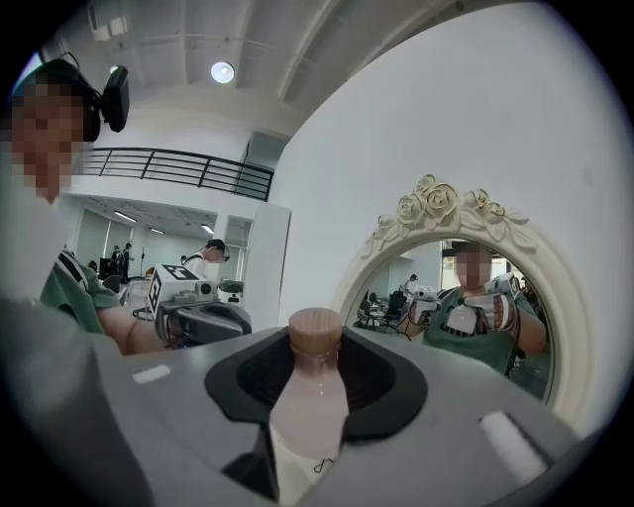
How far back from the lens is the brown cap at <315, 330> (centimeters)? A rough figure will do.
7 centimeters from the camera.

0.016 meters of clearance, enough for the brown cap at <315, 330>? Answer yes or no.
No.

